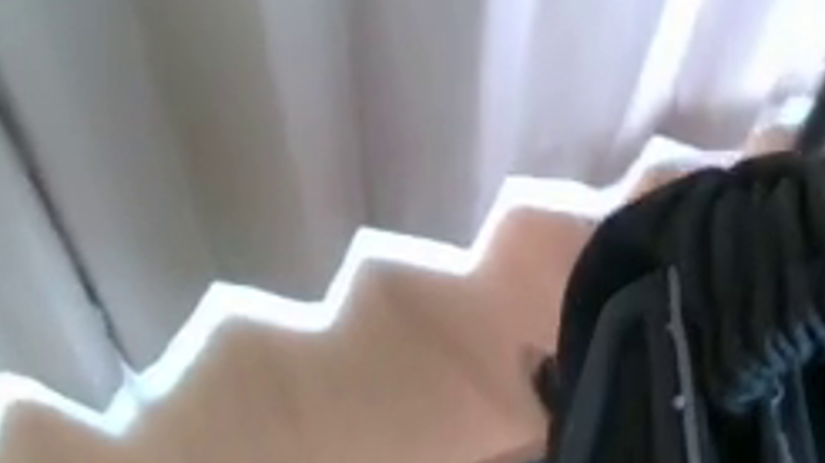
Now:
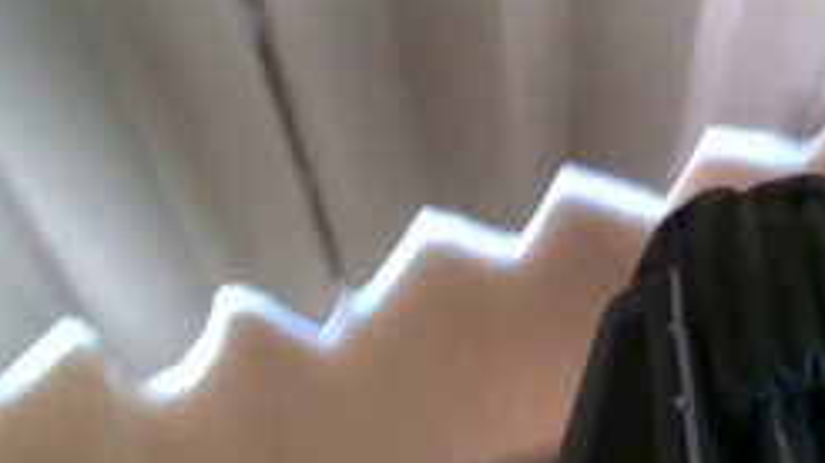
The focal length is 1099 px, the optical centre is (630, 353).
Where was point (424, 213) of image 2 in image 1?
[216, 286]
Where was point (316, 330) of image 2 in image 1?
[101, 415]
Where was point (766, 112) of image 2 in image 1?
[562, 161]
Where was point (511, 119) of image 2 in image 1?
[297, 178]
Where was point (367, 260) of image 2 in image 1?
[152, 338]
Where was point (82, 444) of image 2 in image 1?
out of view
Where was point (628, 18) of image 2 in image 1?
[409, 63]
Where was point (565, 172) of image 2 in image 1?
[362, 234]
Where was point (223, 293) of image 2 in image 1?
out of view
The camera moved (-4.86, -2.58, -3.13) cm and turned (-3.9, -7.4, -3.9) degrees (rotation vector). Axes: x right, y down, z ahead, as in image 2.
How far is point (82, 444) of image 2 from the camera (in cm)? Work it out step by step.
Same point in image 1: out of view, so can't triangulate
Depth ≈ 116.2 cm
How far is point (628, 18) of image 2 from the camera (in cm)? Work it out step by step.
Same point in image 1: (409, 63)
Lens distortion: small
Corrected for the turn = (409, 63) rotated by (3.9, 7.4, 3.9) degrees = (573, -23)
Shift in x = 573 - 628 = -55 px
Pixels from centre = 573 - 630 = -57 px
Depth = (focal length * move right - pixels from centre * move ahead) / shift = (1099 * (-4.86) - (-57) * (-3.13)) / (-55) = (-5341.14 - 178.41) / (-55) = -5519.55 / (-55) = 100.4 cm
